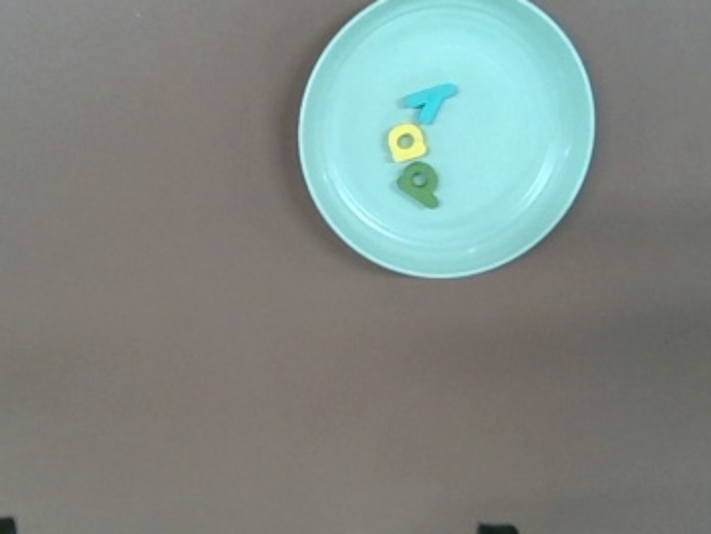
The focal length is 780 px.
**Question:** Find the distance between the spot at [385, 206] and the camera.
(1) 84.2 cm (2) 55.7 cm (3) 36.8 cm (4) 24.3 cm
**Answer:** 2

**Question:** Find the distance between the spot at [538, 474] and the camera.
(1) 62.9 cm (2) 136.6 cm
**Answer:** 1

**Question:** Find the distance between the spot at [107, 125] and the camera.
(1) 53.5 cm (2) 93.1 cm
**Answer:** 1

